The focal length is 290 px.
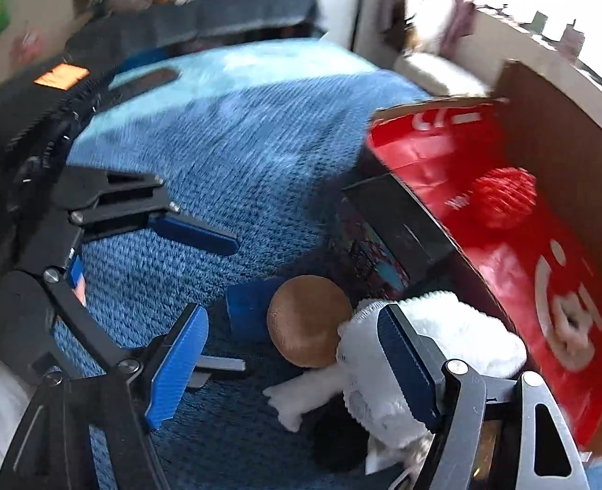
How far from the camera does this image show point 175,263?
0.636 feet

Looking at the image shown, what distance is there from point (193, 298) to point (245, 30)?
1.371m

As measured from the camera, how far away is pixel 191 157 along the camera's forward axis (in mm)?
256

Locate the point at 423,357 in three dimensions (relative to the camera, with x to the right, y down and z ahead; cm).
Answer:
(3.8, 3.5, 7.9)

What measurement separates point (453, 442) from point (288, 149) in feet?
0.893

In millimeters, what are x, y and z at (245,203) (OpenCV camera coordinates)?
(-45, -34, 228)

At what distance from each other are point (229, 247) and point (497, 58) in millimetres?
2022

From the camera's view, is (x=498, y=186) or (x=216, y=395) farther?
(x=498, y=186)

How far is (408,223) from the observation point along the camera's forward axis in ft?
0.490

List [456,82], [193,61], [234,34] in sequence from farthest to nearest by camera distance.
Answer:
1. [456,82]
2. [234,34]
3. [193,61]

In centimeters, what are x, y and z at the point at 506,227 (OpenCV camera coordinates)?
(18.3, -1.4, 20.7)

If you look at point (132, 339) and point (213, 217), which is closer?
point (132, 339)

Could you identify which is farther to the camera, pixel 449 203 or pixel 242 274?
pixel 449 203

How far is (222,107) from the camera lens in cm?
31.2

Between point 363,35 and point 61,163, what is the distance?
192.3 cm

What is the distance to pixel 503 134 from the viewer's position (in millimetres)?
311

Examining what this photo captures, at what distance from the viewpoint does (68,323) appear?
3.16 inches

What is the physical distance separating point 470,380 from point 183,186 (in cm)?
24.5

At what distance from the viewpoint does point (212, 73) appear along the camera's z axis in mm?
383

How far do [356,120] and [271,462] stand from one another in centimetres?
33.8

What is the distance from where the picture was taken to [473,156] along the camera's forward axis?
28.6 centimetres

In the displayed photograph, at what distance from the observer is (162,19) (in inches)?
32.93

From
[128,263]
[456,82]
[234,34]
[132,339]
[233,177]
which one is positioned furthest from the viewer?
[456,82]
